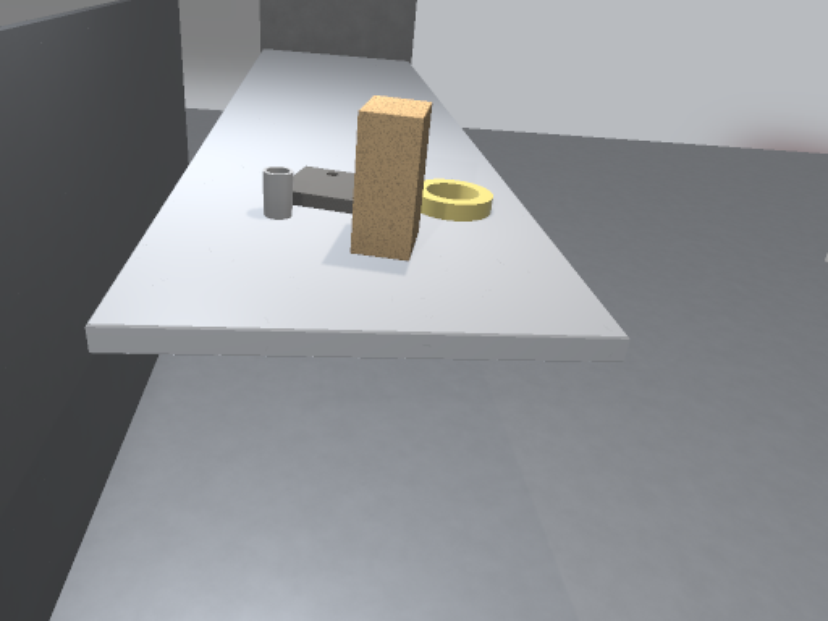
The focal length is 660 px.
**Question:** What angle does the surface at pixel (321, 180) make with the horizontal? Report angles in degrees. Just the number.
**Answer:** 1

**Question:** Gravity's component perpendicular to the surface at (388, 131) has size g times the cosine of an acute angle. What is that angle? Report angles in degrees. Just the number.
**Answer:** 90

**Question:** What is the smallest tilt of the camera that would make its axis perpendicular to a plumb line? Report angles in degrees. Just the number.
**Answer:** 27

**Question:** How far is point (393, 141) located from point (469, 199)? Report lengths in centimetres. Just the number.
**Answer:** 23.4

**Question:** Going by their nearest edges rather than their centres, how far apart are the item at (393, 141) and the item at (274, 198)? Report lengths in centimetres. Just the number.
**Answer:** 9.5

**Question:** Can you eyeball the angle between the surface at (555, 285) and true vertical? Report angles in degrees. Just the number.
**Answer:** 90

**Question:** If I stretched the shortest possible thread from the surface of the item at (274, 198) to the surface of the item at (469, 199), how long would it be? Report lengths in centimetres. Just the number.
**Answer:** 17.3

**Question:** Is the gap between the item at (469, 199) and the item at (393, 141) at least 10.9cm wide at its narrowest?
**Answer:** No

